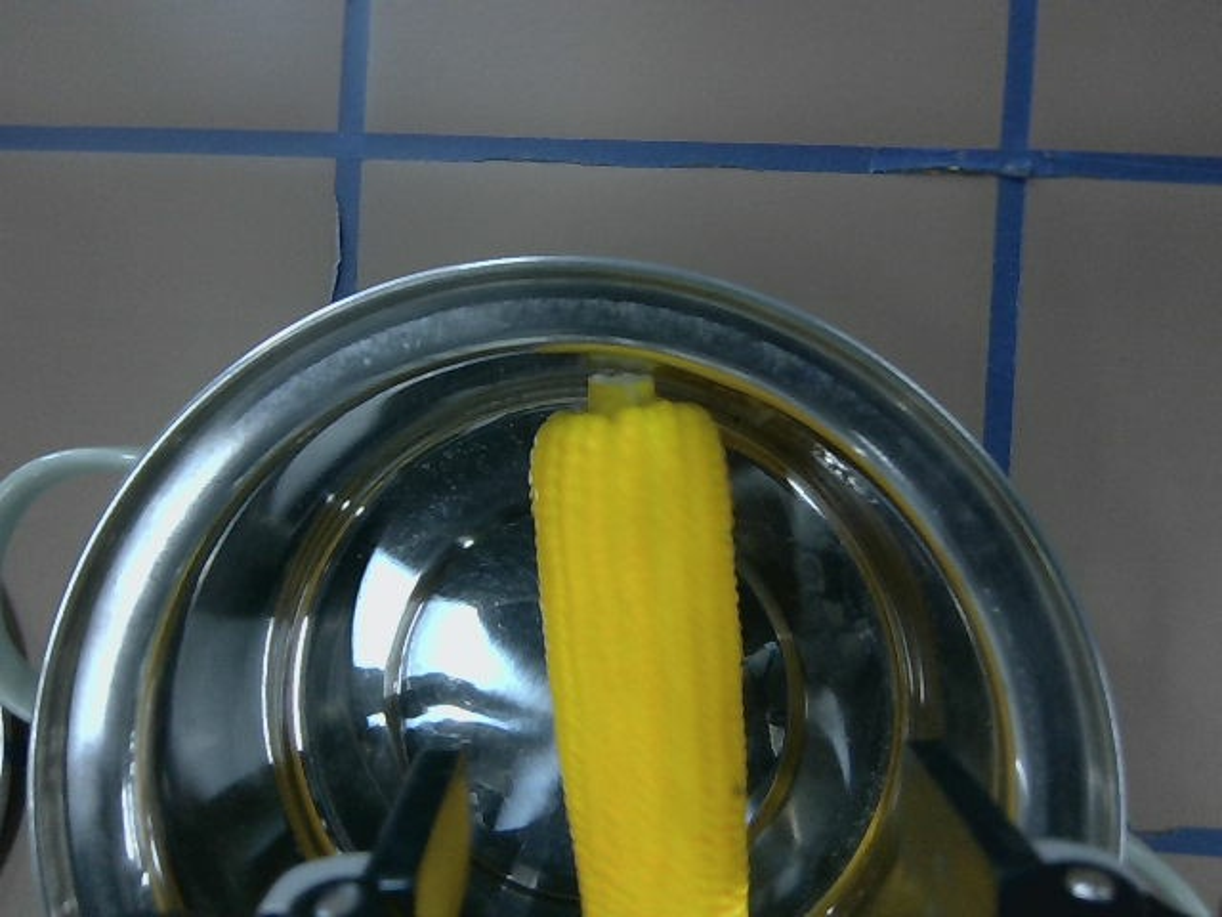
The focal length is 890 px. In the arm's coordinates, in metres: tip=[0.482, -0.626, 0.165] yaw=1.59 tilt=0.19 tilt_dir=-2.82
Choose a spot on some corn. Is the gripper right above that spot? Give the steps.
Corn: at (642, 650)
Spot straight below the gripper: (680, 702)
Error right in the picture ≈ -0.009 m
Error up in the picture ≈ 0.014 m
Picture right, in the arm's axes = (cos(yaw), sin(yaw)) = (cos(1.59), sin(1.59)) = (-0.019, 1.000)
Picture up, in the arm's axes = (-sin(yaw), cos(yaw)) = (-1.000, -0.019)
Move = error right × picture right + error up × picture up = -0.009 × (-0.019, 1.000) + 0.014 × (-1.000, -0.019) = (-0.014, -0.009) m
New position = tip + move = (0.482, -0.626) + (-0.014, -0.009) = (0.468, -0.635) m
Length of the move = √((-0.014)² + (-0.009)²) = 0.017 m
Lined up (within 0.02 m)? 0.017 < 0.02, so yes
